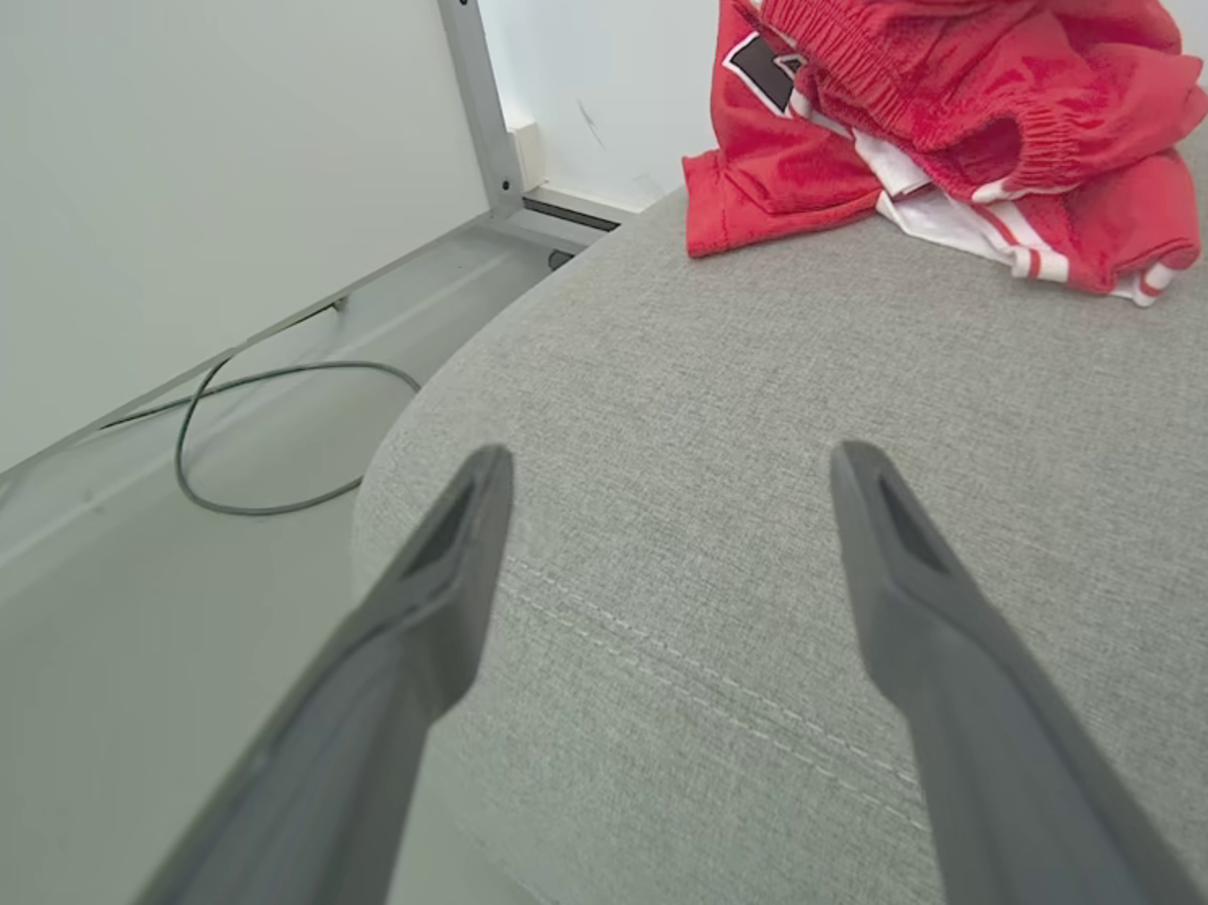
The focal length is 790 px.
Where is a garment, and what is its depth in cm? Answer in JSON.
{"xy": [956, 33], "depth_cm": 31.0}
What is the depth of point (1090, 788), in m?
0.063
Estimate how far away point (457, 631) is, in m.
0.083
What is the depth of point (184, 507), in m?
0.769
